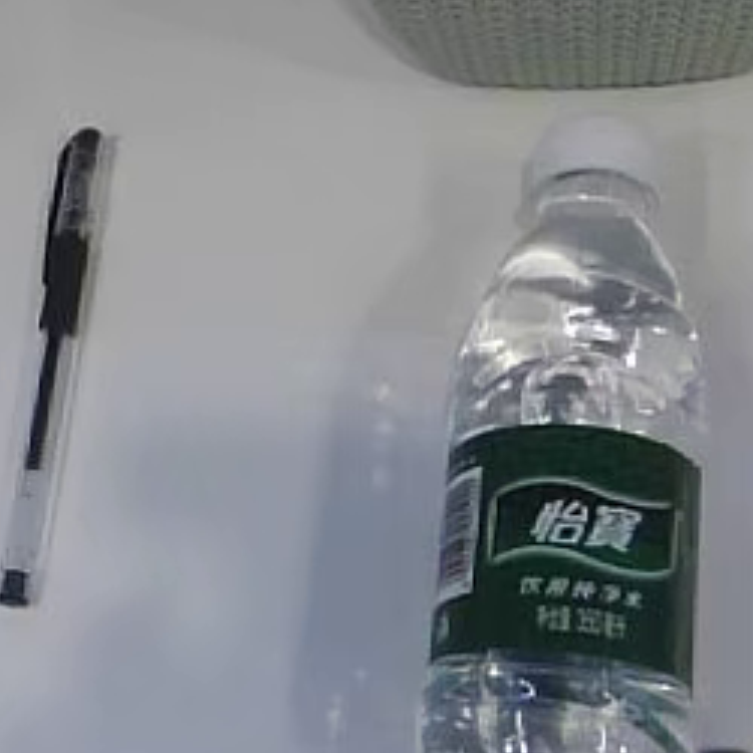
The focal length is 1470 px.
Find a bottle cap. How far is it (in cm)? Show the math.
Position in the image: (582, 143)
Edges: (531, 155), (655, 155)
Size in pixels = 655 - 531 = 124 px
True size ≈ 3.1 cm
Depth = focal length × true size / size in pixels = 1470 × 3.1 / 124 = 36.8 cm
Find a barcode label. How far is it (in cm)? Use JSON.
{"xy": [468, 489], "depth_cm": 34.0}
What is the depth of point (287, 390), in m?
0.414
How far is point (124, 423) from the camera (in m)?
0.419
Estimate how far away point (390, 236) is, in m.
0.425
